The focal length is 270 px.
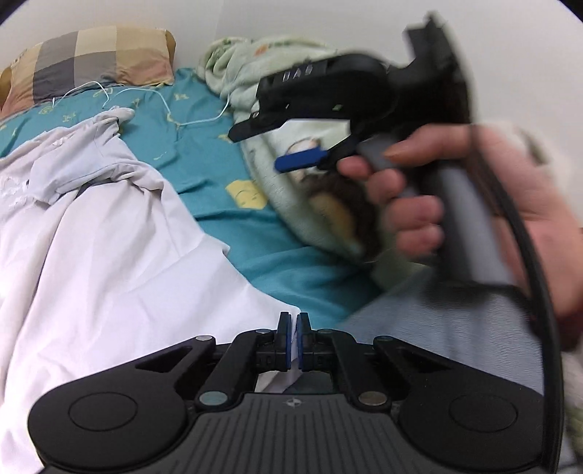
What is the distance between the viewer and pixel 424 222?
0.135 metres

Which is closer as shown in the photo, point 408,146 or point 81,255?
point 408,146

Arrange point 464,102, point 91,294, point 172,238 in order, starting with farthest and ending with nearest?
point 172,238
point 91,294
point 464,102

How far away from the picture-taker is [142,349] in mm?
167

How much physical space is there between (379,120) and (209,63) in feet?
2.734

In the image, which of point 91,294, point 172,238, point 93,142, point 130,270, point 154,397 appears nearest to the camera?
point 154,397

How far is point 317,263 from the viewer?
0.313 m

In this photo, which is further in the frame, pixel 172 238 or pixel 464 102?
pixel 172 238

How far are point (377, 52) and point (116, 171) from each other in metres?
0.758

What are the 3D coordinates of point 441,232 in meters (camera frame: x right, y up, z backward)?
(0.080, 0.012, -0.133)

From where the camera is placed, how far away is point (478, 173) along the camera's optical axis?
0.117m

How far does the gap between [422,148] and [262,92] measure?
112 millimetres

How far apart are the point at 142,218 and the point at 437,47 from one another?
1.006 feet

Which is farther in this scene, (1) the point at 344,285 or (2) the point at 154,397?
(1) the point at 344,285

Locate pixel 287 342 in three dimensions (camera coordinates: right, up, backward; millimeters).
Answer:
(-3, -36, -107)

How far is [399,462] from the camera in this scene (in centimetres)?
3.7

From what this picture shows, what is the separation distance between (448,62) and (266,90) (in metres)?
0.119

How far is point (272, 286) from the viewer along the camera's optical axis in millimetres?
263

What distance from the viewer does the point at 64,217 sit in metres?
0.224

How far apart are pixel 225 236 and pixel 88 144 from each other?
0.272 metres

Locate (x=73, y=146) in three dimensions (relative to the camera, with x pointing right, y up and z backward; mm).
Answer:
(-335, 165, -286)

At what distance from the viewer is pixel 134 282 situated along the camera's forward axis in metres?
0.213

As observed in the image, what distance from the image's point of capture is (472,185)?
123 mm
